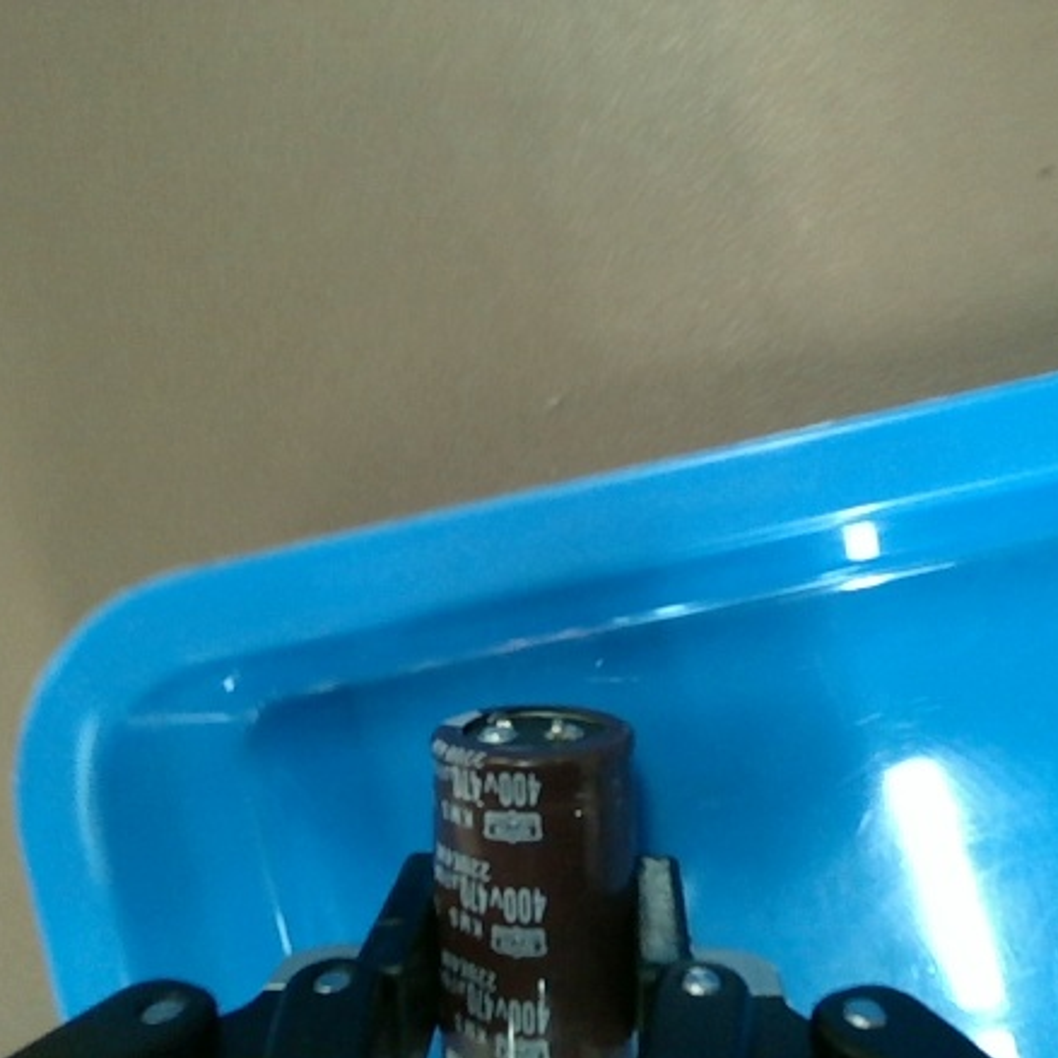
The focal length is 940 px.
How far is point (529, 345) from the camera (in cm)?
16.4
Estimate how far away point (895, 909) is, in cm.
16.1
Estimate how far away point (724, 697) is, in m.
0.162
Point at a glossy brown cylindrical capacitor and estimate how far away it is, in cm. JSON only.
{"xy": [533, 789], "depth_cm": 12.7}
